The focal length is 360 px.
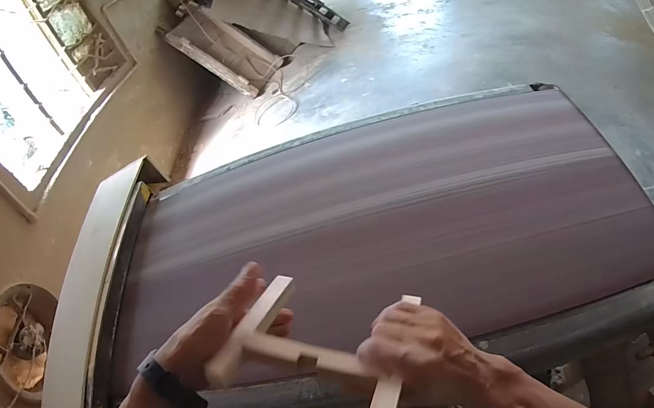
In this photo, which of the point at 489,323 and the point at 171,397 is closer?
the point at 171,397

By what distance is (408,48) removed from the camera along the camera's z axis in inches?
110.06

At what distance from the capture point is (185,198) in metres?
0.746

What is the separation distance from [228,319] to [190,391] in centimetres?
7.5

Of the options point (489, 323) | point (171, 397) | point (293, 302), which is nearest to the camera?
point (171, 397)

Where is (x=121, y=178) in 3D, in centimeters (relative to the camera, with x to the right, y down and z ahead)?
(-55.0, -8.8, 84.8)

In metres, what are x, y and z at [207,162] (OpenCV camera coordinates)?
(-0.865, -0.316, 2.484)

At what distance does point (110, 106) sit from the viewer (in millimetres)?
2045

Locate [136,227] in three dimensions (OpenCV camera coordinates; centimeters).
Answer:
(-44.3, 3.7, 74.7)

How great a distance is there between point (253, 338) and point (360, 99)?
2287 mm

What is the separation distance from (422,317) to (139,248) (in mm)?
650

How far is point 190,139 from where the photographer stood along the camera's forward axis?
2.869 meters

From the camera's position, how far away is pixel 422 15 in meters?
3.402

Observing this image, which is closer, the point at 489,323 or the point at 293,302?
the point at 489,323

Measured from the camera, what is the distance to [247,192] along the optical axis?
2.200ft

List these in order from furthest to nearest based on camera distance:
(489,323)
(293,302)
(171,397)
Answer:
(293,302) > (489,323) > (171,397)

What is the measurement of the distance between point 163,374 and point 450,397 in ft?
0.787

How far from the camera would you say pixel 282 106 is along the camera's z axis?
2.644 metres

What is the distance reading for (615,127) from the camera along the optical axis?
171.1 cm

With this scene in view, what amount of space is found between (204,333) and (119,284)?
48.8 cm

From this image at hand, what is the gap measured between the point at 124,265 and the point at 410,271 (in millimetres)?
593

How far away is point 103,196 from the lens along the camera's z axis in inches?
32.36
